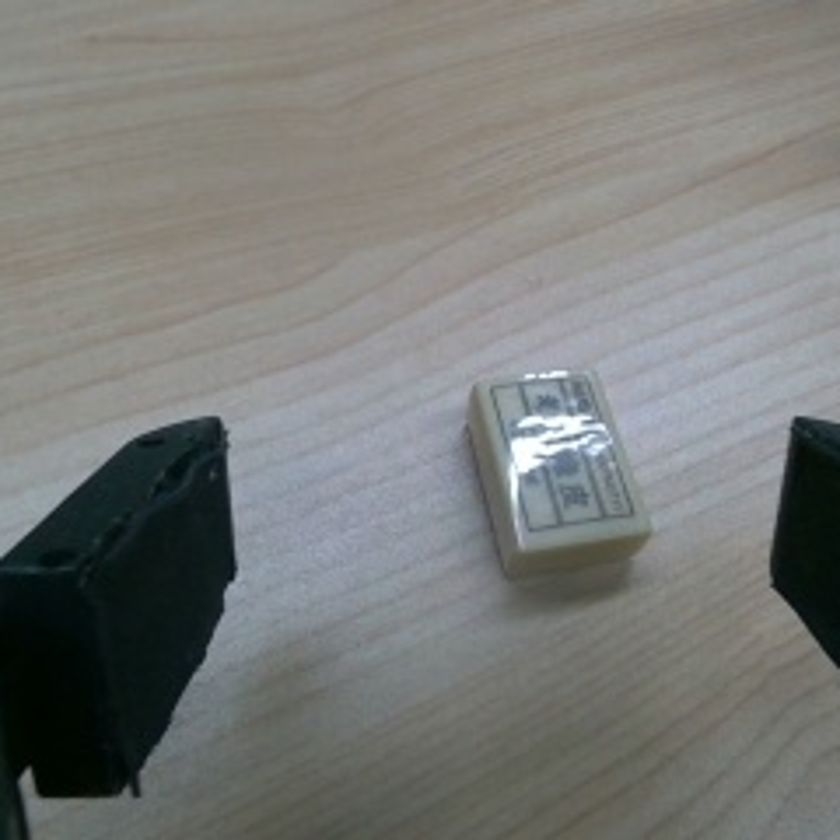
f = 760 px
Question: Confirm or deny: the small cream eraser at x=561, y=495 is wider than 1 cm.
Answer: Yep

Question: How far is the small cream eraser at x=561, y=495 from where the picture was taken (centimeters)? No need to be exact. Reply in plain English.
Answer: Approximately 12 cm.

